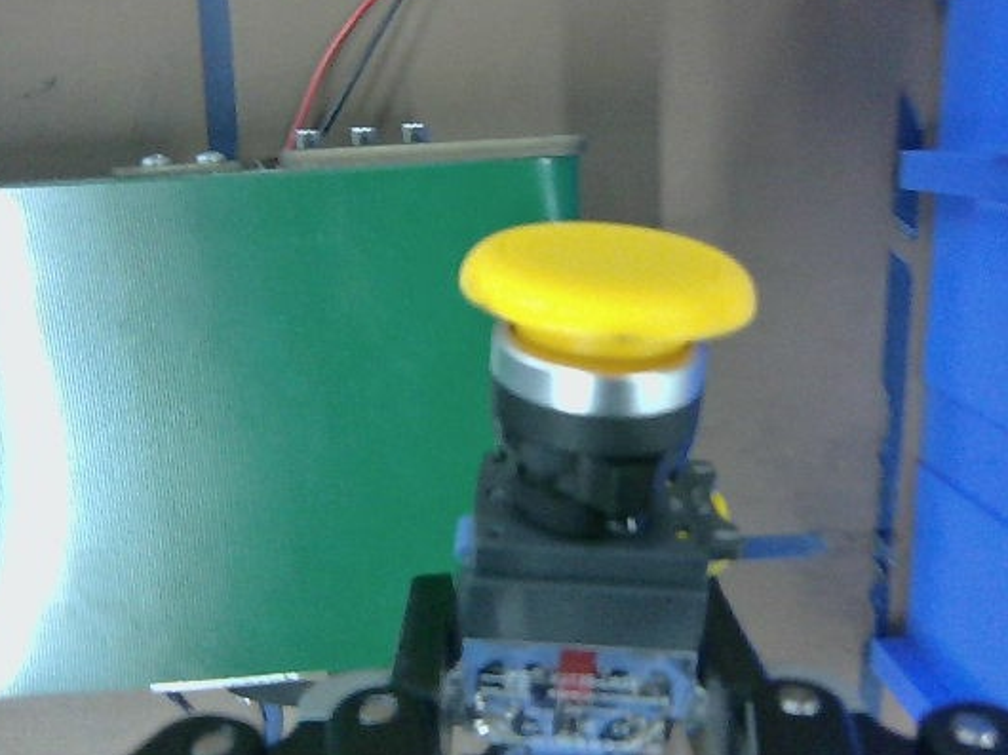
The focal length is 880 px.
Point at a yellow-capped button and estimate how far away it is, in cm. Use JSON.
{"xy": [592, 291], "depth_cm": 12.7}
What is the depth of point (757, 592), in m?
0.346
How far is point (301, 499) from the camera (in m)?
0.253
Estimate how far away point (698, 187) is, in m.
0.311
